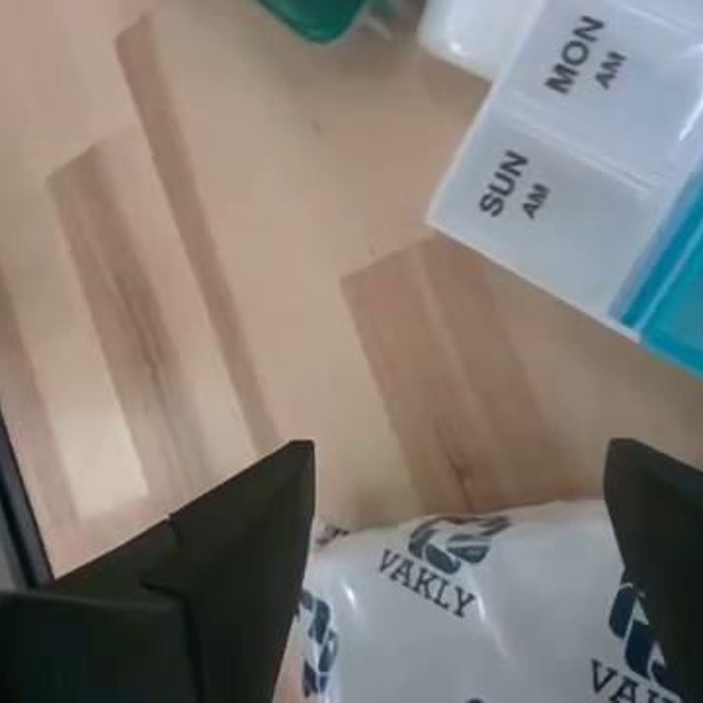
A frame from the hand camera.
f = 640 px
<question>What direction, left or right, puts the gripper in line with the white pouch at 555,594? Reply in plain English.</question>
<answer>From what I can see, right.</answer>
